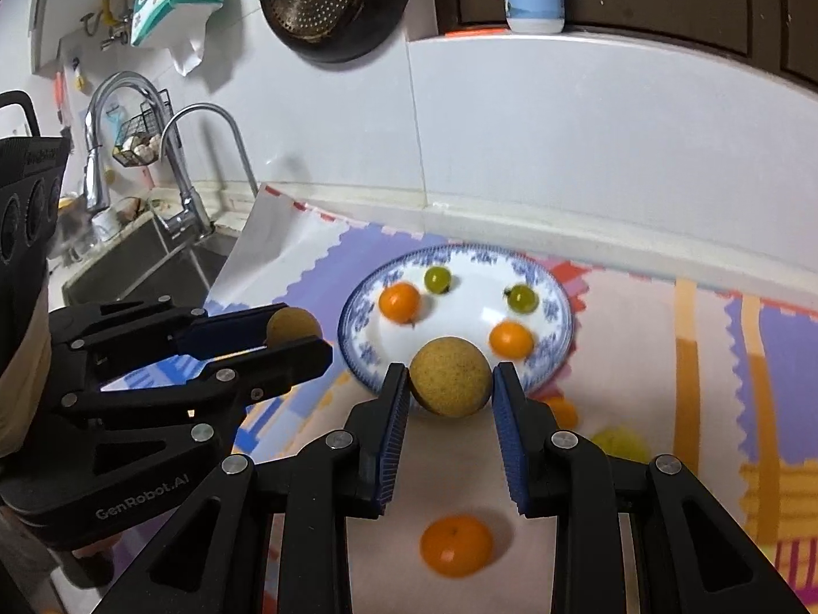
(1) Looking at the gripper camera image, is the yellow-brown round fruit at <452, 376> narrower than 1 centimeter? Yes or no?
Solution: no
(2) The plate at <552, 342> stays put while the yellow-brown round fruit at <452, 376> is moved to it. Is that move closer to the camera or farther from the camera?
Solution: farther
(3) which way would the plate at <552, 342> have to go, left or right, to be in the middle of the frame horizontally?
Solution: left
